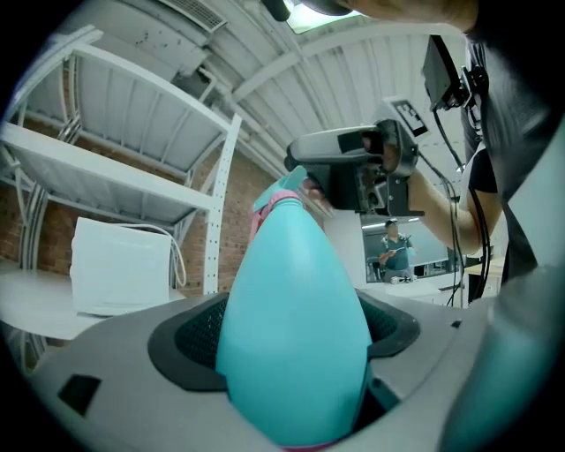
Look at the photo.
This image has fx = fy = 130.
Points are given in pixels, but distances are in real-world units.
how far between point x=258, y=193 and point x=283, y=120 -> ~41.1 in
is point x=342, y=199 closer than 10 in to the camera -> yes
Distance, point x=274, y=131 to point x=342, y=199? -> ~77.7 in
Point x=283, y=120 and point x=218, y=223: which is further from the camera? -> point x=283, y=120
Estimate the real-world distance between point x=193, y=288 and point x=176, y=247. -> ~14.9 in
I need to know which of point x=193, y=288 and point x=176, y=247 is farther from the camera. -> point x=193, y=288
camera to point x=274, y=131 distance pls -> ~65.0 in
